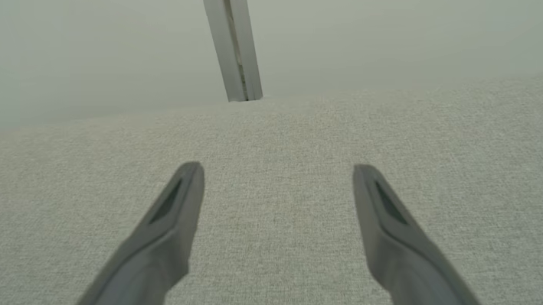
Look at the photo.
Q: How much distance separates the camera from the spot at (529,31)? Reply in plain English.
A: By my estimate, the spot at (529,31) is 27 inches from the camera.
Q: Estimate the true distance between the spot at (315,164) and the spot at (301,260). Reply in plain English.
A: Taking depth into account, the spot at (315,164) and the spot at (301,260) are 4 inches apart.
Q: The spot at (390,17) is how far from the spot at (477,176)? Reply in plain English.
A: The 3D distance between the spot at (477,176) and the spot at (390,17) comes to 19 inches.
